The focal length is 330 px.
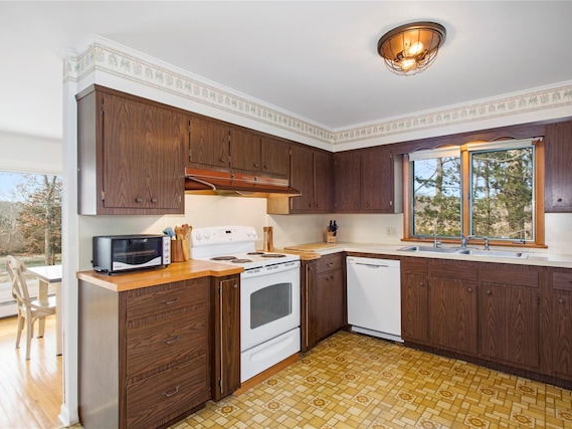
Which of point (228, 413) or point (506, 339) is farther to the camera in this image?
point (506, 339)

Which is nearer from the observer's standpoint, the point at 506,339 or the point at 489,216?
the point at 506,339

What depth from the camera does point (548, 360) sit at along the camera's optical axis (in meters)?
2.52

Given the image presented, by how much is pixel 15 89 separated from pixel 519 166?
4.78 m

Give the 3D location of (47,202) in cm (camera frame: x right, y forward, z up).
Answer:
(-356, 499, 18)

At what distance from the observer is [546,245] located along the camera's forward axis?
9.83 feet

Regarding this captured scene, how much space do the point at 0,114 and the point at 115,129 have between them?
2640 millimetres

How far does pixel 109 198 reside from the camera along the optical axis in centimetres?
211

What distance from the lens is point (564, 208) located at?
271 cm

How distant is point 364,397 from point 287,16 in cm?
260

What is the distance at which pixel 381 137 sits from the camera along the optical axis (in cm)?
384

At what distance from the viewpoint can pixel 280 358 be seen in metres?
2.85

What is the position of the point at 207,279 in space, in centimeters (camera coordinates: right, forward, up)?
(-54, 229, -45)

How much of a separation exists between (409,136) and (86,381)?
3.61 meters

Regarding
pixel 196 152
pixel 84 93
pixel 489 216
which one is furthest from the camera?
pixel 489 216

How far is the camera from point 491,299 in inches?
109

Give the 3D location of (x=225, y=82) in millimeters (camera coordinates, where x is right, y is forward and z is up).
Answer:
(-511, 2794, 1119)

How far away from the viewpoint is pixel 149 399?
6.44ft

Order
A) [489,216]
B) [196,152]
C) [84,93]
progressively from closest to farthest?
1. [84,93]
2. [196,152]
3. [489,216]

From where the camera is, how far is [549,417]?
6.99 ft

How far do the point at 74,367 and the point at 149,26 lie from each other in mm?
2238

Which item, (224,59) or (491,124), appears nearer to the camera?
(224,59)

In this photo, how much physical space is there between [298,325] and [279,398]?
73 centimetres
